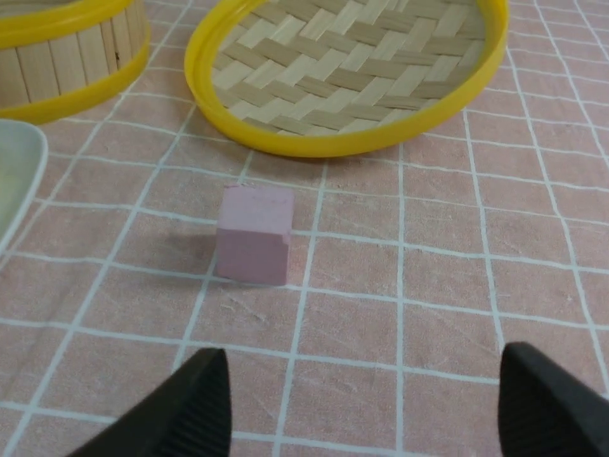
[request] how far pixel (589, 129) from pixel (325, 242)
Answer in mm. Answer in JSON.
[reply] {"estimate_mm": 241}
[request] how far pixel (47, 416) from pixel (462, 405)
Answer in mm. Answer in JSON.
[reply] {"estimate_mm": 170}
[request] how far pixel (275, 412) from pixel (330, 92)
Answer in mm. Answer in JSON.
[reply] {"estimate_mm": 240}
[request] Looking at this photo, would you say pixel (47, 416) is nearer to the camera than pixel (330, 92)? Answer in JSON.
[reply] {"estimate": true}
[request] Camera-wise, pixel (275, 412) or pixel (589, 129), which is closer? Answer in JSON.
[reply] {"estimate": "pixel (275, 412)"}
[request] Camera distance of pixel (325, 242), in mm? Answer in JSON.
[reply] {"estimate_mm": 315}
